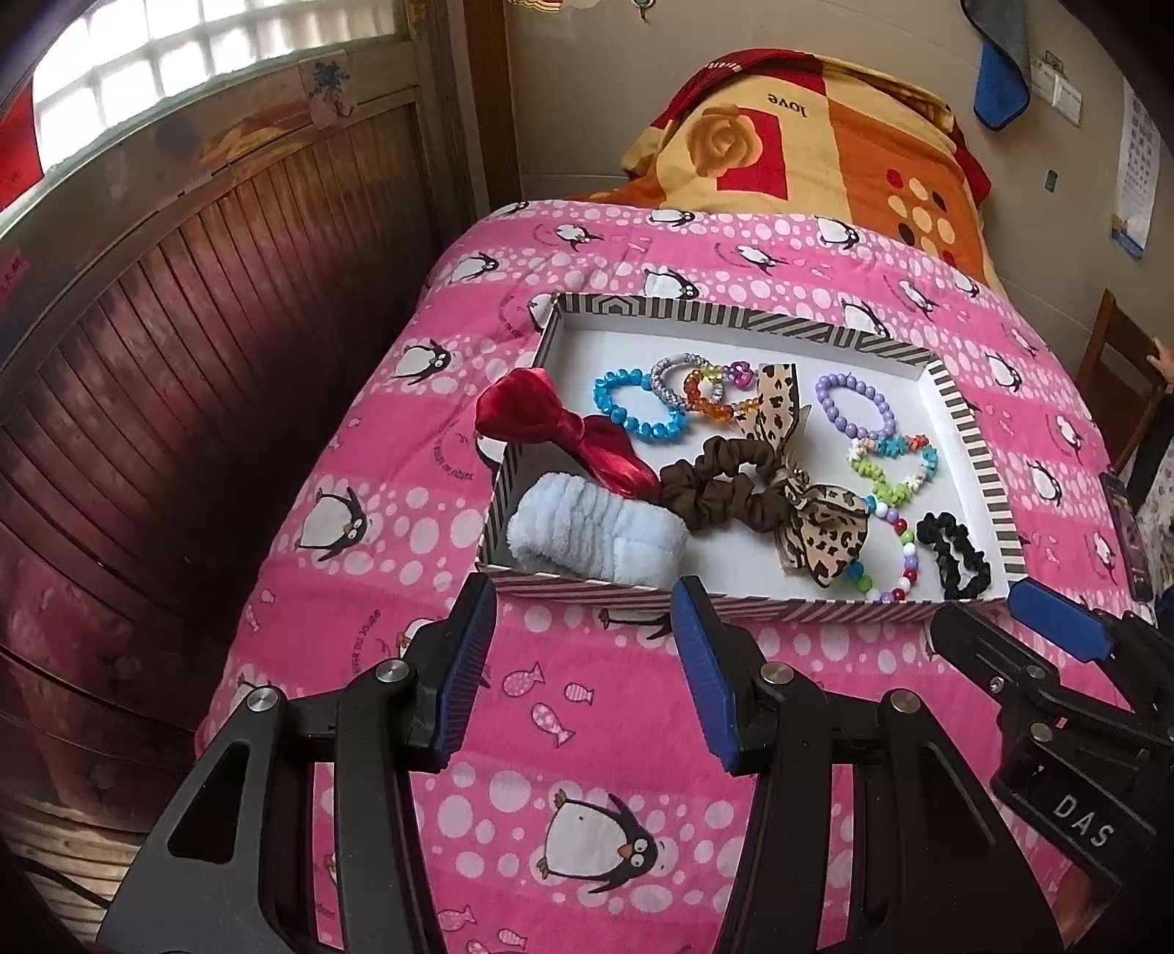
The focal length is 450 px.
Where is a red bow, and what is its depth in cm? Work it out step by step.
Position in the image: (557, 432)
Opposite edges: (484, 390), (641, 458)
Size in the image = √((641 - 484)² + (458 - 390)²) = 171 px
Real size ≈ 9.5 cm
Depth = focal length · real size / size in the image = 450 · 9.5 / 171 = 25.0 cm
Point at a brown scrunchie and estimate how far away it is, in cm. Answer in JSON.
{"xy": [719, 491], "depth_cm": 23.7}
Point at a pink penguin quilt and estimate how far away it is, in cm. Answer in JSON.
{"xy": [588, 734], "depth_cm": 18.7}
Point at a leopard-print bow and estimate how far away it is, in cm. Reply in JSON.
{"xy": [822, 536], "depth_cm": 21.4}
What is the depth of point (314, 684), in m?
0.20
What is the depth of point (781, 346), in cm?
32.8
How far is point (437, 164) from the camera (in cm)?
51.5
